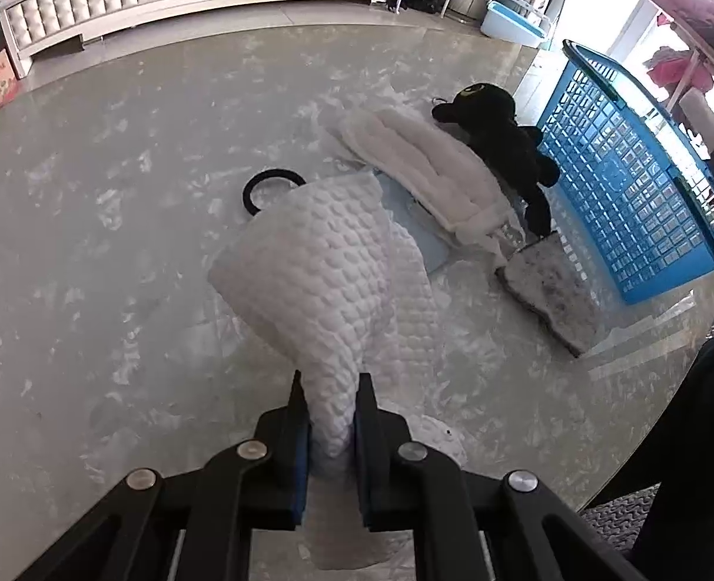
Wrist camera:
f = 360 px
How far back from the lens is point 153,93?

About 26.9 centimeters.

Can you measure point 163,280 to point 396,399?

About 16.1 centimeters.

Range to point 214,43?

About 32.2 centimeters.

Identify whichever of point 396,399 and point 205,409 lies farther from the camera.

Point 205,409.

does point 230,359 exceed 27 centimeters in distance from the camera

No.

